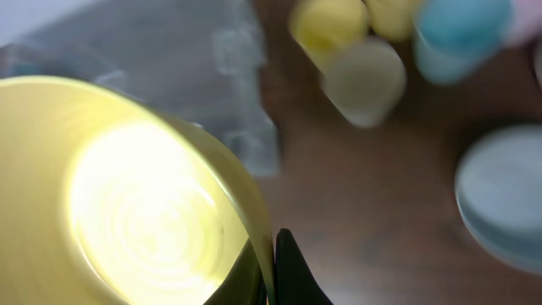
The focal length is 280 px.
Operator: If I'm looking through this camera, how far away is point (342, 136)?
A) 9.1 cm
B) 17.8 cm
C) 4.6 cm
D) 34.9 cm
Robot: D
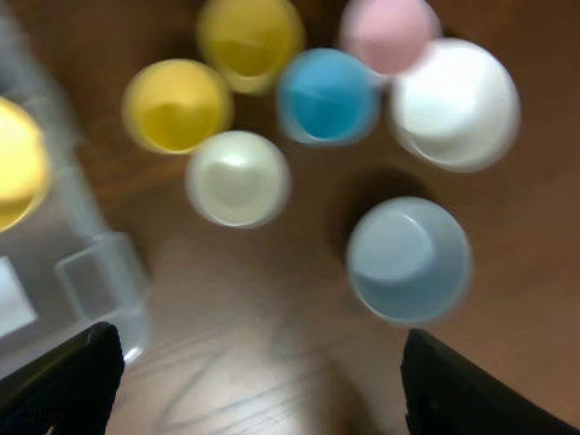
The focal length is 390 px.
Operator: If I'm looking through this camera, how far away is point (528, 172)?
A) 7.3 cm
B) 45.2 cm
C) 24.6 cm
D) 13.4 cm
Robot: B
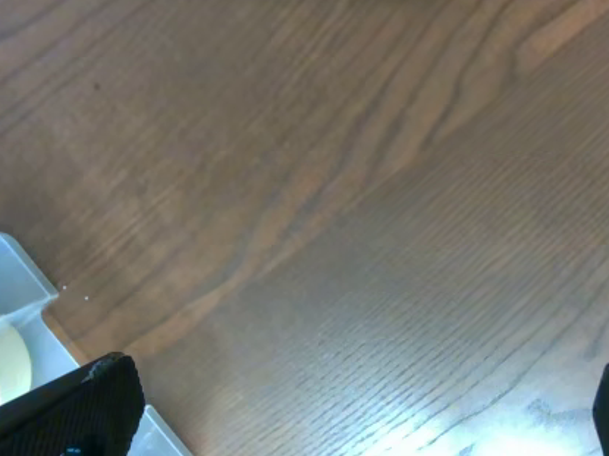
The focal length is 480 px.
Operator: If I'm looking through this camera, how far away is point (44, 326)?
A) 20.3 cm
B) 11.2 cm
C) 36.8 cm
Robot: C
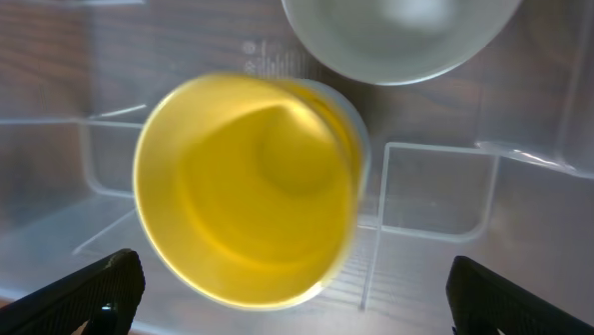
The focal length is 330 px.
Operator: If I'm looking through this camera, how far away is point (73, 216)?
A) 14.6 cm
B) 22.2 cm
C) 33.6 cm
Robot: C
